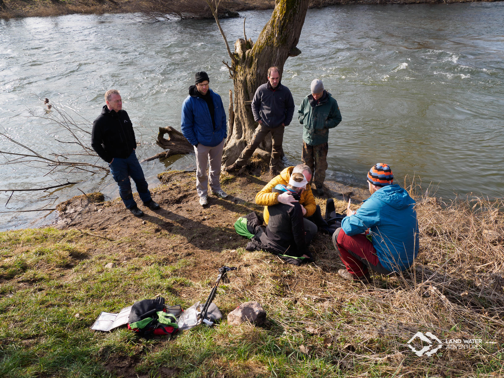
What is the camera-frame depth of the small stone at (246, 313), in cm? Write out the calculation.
Edges: (227, 315), (266, 315)
Physical size across the line of sight ≈ 38.7 cm
Size in the image = 266 − 227 = 39 px
Focal length ≈ 300 px
Distance from the camera = focal length × physical size / size in the image = 300 × 38.7 / 39 = 297.7 cm
